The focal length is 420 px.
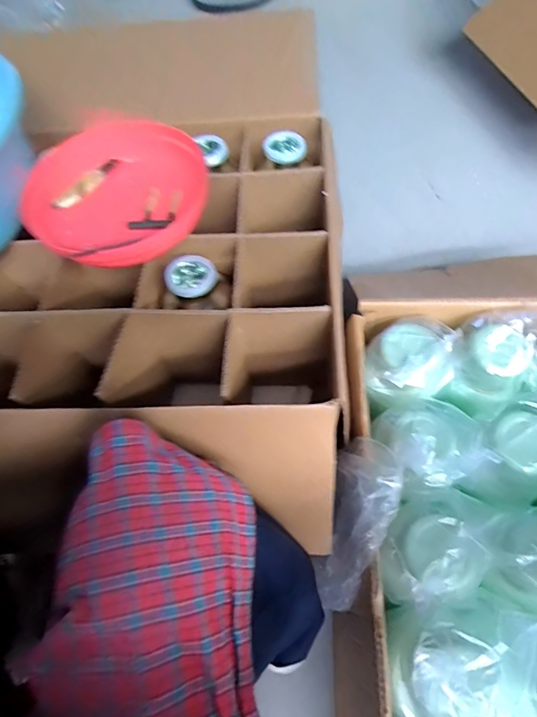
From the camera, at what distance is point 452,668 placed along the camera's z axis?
394 mm

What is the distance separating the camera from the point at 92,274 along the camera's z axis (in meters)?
0.523

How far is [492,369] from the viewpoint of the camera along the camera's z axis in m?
0.567

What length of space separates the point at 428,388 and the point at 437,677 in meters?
0.329

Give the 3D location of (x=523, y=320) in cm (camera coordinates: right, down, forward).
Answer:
(34.5, -5.1, 56.4)

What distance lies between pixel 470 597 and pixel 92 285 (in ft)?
1.920

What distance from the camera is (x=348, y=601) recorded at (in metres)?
0.499

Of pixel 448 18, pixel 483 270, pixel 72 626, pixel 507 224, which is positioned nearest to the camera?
pixel 72 626

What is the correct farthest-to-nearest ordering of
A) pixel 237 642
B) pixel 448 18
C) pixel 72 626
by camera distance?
pixel 448 18, pixel 237 642, pixel 72 626

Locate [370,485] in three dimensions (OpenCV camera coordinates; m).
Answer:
(0.109, 0.135, 0.444)

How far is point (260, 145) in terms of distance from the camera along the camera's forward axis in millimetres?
605

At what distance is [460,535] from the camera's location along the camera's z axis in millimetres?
469

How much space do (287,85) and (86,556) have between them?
33.90 inches

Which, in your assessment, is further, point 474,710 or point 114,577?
point 474,710

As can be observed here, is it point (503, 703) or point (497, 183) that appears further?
point (497, 183)

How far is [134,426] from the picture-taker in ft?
1.117

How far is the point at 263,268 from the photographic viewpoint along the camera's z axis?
54.5cm

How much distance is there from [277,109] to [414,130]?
18.33 inches

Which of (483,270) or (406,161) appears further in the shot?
(406,161)

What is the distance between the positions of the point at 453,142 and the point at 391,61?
384 mm

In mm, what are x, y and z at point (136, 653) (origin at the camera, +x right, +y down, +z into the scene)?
(-85, 191, 270)

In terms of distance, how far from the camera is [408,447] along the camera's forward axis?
19.39 inches

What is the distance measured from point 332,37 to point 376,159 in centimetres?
50.9
